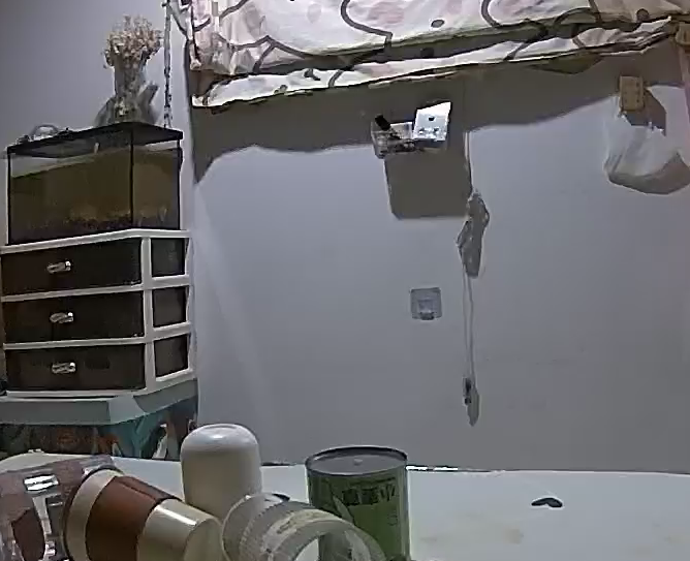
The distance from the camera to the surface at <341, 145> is 1412 millimeters.
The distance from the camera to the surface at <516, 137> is 1320 millimeters.
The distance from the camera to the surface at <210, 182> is 1499 millimeters.
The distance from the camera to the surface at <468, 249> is 1357 millimeters.
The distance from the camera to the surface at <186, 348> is 1489 millimeters.
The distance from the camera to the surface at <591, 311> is 1293 millimeters.
